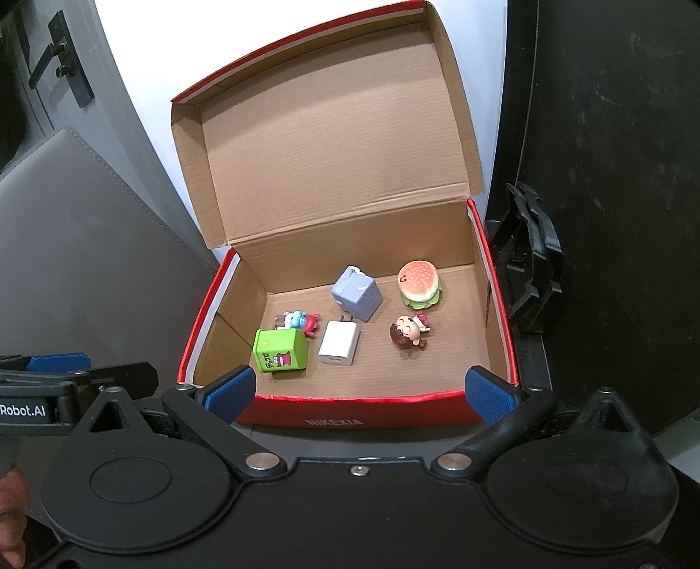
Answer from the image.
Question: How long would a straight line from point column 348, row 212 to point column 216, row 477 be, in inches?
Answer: 13.5 in

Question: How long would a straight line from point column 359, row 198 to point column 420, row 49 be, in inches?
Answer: 7.4 in

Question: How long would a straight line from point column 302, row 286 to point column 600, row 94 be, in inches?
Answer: 17.1 in

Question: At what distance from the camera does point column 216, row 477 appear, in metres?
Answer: 0.049 m

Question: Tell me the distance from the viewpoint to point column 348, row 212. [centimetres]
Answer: 37.0 cm

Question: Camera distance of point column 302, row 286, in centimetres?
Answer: 47.4 cm

